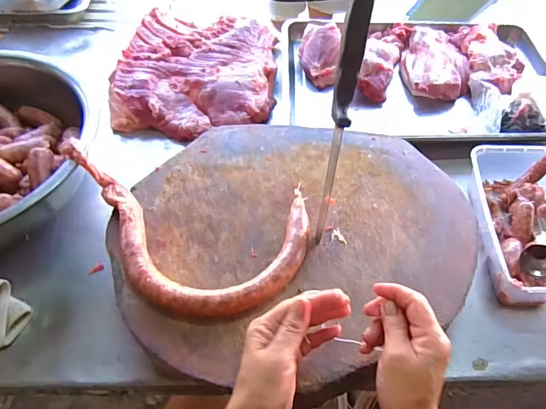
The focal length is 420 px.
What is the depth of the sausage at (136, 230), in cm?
52.0
